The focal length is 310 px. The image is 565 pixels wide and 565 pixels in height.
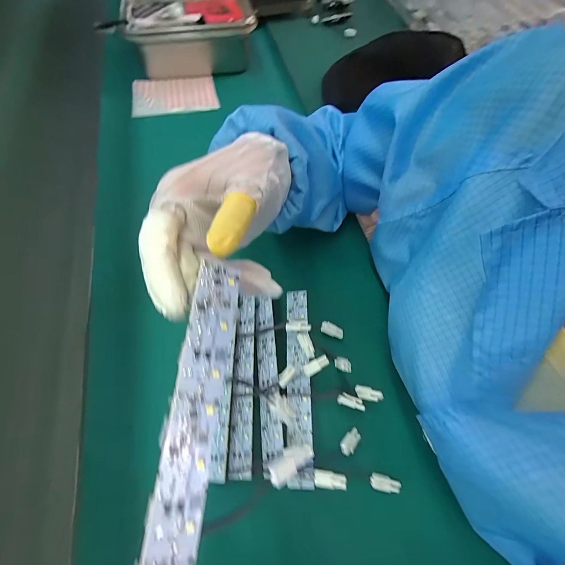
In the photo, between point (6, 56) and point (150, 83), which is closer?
point (150, 83)

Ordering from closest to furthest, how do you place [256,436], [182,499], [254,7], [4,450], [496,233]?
[182,499]
[496,233]
[256,436]
[4,450]
[254,7]

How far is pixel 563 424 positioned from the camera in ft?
0.500

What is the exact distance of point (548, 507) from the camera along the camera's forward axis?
0.178m

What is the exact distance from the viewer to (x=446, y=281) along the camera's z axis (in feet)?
0.785

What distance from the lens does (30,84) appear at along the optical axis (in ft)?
2.675

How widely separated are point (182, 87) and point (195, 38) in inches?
3.70

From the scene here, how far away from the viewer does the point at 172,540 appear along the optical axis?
0.438ft

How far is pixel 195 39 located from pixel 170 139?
0.706 feet

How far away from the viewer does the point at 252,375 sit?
0.317m

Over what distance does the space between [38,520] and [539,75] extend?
0.671m

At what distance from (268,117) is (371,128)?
122 mm

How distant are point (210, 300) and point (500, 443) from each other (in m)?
0.199

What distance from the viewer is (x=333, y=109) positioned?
1.229 feet

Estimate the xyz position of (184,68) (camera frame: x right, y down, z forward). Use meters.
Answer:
(-0.186, -0.406, 0.557)

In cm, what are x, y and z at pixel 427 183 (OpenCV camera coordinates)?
(13.1, -9.1, 27.9)

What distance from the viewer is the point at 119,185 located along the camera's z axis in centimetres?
76.8

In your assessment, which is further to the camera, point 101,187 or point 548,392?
point 101,187

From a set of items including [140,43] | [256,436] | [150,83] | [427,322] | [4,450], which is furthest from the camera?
[150,83]

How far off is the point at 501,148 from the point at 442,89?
0.082 m

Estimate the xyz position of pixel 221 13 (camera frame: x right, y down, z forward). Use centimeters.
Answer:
(-11.2, -49.3, 53.7)

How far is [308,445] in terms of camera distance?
29.3cm

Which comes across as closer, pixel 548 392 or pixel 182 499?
pixel 182 499
